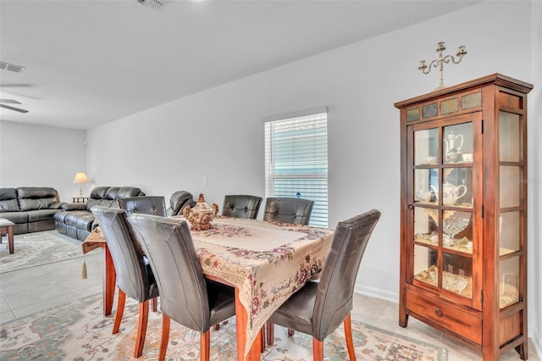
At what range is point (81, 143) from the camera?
766 centimetres

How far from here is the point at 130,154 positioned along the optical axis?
6012 millimetres

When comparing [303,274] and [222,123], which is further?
[222,123]

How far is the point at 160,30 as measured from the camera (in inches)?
99.0

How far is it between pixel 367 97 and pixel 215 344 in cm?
253

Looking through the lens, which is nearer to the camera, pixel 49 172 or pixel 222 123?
pixel 222 123

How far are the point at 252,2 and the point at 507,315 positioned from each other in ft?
9.19

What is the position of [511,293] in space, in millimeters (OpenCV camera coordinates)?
(1569, 736, 1791)

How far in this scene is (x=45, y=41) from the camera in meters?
2.69

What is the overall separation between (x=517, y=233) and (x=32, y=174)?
9.15 metres

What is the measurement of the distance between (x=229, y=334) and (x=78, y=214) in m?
4.66

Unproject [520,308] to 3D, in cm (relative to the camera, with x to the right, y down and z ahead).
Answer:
(162, 83, 179)

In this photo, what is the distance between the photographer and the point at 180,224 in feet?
4.25

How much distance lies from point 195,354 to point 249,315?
0.86 meters

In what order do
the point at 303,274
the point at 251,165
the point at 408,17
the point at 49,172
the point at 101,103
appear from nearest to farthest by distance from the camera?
1. the point at 303,274
2. the point at 408,17
3. the point at 251,165
4. the point at 101,103
5. the point at 49,172

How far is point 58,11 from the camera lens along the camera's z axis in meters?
2.21

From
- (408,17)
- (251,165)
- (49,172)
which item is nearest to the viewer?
(408,17)

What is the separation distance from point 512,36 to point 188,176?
4276 millimetres

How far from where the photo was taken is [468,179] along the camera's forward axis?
180 centimetres

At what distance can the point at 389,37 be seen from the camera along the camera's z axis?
8.60 feet

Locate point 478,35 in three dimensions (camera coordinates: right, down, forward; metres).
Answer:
(1.66, -1.16, 2.19)

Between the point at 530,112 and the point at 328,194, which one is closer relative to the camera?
the point at 530,112

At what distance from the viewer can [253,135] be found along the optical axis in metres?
3.71
